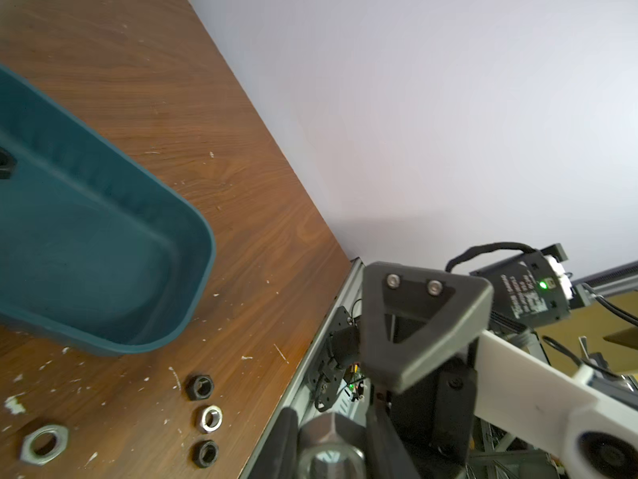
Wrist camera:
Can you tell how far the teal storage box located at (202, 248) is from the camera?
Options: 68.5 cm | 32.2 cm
32.2 cm
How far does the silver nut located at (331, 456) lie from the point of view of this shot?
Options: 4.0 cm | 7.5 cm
7.5 cm
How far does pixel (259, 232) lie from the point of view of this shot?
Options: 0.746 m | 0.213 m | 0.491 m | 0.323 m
0.491 m
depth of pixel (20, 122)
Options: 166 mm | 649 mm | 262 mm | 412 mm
262 mm
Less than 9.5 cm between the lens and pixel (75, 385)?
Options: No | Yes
No
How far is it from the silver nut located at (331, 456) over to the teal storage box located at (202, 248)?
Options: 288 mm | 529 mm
288 mm
